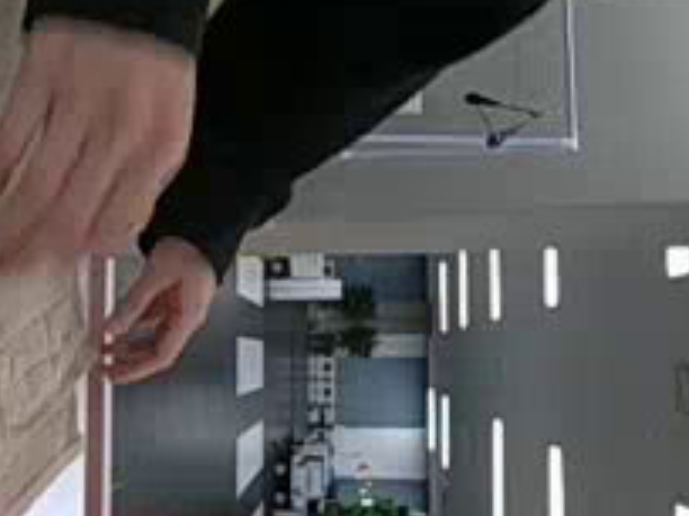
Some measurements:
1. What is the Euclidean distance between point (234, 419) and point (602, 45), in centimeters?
Approximately 500 cm.
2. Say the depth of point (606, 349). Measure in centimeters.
Approximately 538 cm.
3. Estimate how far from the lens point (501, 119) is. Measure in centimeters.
Approximately 220 cm.
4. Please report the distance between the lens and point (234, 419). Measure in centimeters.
Approximately 647 cm.
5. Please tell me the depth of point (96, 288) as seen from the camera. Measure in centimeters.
Approximately 291 cm.
